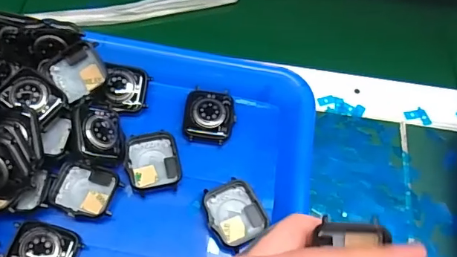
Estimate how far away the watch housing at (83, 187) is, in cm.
30.6
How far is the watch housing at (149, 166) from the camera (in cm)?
31.8
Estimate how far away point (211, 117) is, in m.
0.329
